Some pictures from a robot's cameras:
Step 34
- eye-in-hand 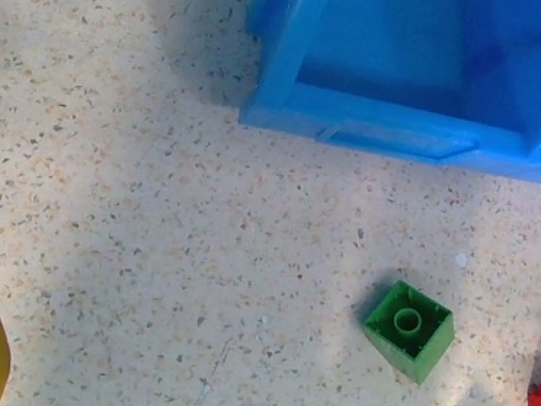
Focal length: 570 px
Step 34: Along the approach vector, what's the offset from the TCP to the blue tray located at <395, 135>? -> Approx. 17.2 cm.
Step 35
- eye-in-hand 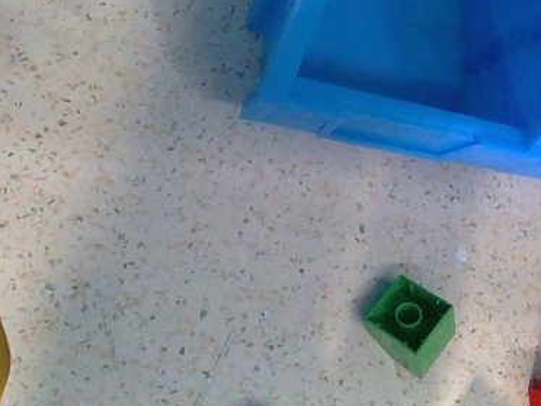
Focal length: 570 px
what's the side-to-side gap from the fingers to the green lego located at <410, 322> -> Just about 6.3 cm to the right.
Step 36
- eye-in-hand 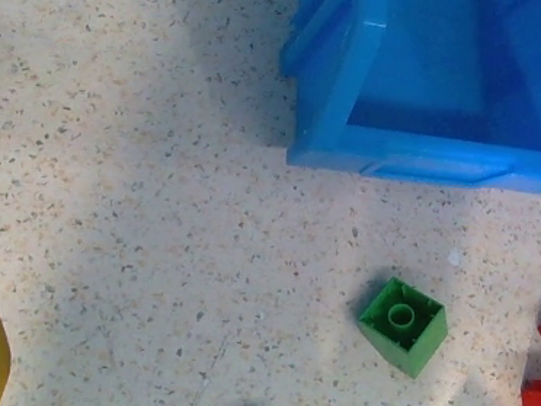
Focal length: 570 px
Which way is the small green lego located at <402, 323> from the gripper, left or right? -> Right, I think.
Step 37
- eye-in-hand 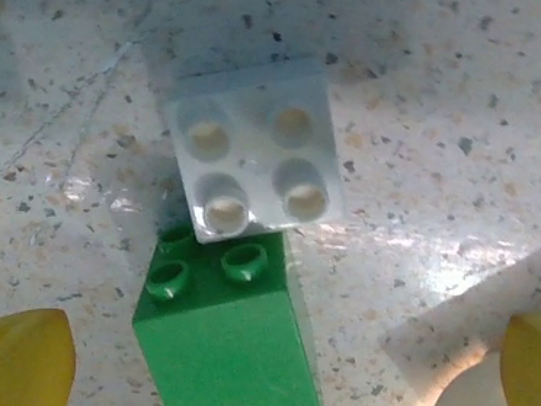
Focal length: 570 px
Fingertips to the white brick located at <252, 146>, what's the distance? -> The white brick located at <252, 146> is 3.7 cm away.
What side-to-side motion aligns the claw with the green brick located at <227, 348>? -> It's 1.1 cm to the left.
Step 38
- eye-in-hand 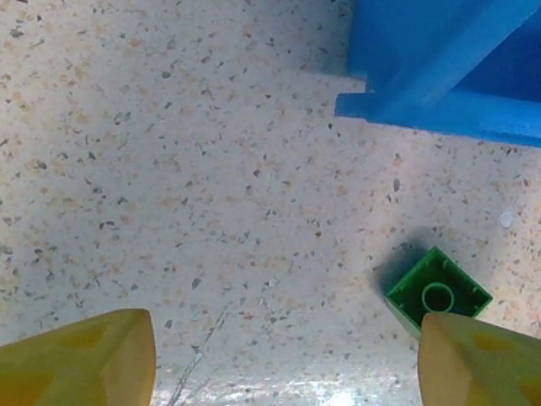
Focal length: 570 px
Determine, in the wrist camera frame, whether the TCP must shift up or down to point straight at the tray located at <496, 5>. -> Up in the wrist-cam view.
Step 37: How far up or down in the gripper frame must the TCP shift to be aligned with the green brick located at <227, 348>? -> 1.6 cm down in the wrist view.
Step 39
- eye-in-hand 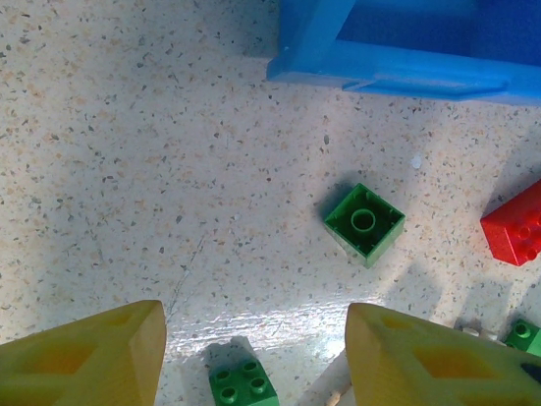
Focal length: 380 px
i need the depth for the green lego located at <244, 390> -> I'd say 20.1 cm.
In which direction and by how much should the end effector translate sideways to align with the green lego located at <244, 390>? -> Probably 0.5 cm to the left.
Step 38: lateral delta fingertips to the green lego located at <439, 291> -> For the green lego located at <439, 291>: 6.6 cm to the right.
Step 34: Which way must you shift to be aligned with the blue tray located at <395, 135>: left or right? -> For the blue tray located at <395, 135>, it's right.
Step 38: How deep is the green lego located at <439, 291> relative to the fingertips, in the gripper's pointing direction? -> Roughly 11.9 cm ahead of the tips.
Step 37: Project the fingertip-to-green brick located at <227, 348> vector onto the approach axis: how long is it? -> 1.3 cm in the pointing direction.
